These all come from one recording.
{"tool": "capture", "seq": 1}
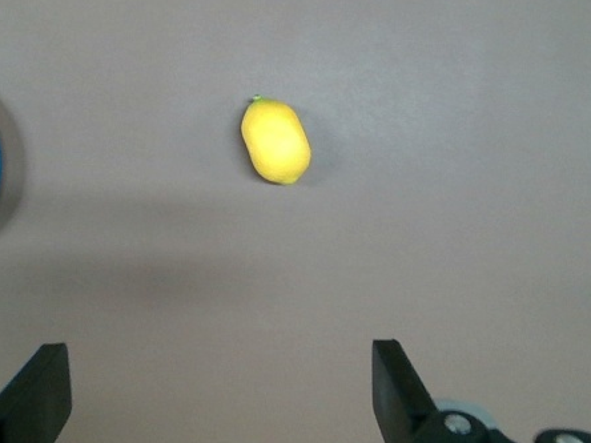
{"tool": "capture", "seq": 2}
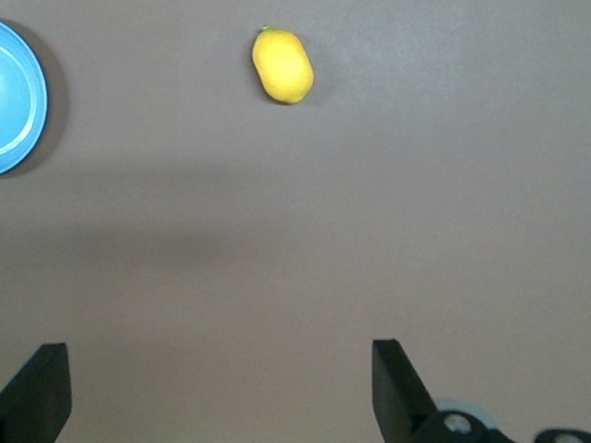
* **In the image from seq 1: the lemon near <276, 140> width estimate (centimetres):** 6
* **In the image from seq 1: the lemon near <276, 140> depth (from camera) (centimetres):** 49
